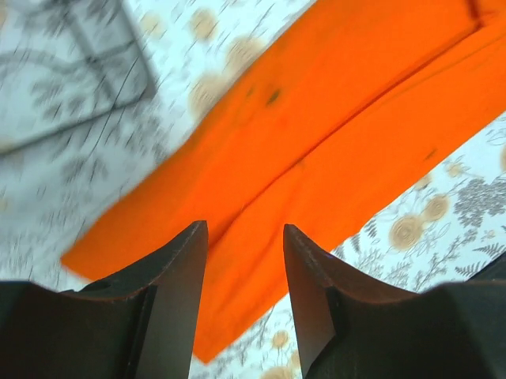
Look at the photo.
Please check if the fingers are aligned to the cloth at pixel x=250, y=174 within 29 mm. No.
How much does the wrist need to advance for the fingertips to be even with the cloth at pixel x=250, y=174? 98 mm.
